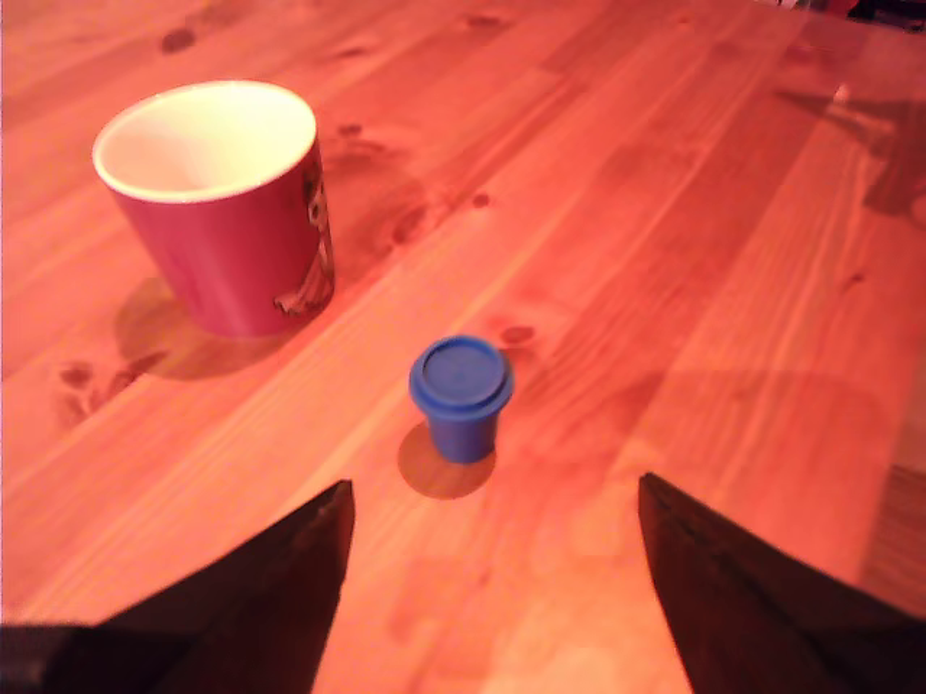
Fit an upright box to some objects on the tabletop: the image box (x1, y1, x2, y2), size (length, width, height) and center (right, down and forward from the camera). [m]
- small blue plastic cup: [409, 335, 514, 464]; [0.034, 0.032, 0.041]; [0.000, 0.022, 0.237] m

